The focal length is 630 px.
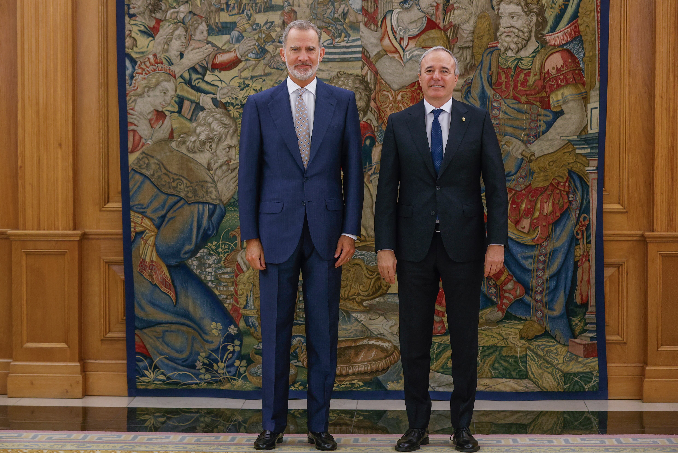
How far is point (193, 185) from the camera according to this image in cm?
368

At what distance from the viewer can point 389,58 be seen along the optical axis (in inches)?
140

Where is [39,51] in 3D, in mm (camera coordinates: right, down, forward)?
(-1728, -1012, 3641)

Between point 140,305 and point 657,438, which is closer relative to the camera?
point 657,438

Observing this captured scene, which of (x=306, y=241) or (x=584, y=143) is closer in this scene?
(x=306, y=241)

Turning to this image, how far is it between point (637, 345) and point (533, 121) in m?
1.43

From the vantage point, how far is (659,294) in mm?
3570

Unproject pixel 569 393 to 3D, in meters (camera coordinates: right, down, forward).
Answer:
(1.32, 0.96, 3.60)

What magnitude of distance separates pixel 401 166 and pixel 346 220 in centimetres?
35

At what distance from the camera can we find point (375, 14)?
3.56 metres

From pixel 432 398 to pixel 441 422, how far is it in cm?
37

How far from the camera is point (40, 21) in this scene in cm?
363

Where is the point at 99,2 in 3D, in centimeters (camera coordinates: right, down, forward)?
(-140, -131, 369)

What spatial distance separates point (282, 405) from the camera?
2875 mm

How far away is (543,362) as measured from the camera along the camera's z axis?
3.60 m

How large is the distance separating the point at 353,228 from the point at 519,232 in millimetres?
1224

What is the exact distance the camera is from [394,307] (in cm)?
364

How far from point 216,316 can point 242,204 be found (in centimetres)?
110

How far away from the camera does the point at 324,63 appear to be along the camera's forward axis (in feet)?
11.8

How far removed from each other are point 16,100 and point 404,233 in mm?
2545
